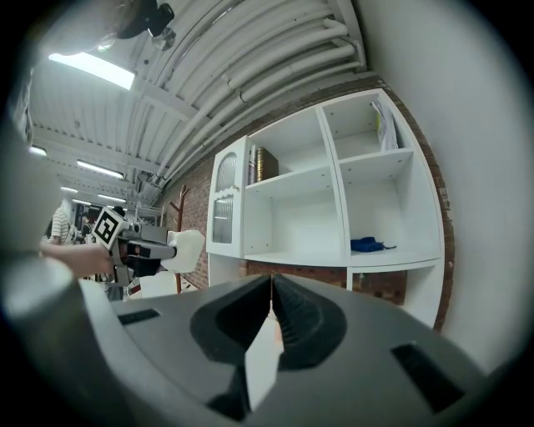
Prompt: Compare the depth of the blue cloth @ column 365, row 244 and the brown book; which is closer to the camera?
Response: The blue cloth.

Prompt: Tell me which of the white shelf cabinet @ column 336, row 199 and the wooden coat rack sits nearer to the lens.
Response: The white shelf cabinet.

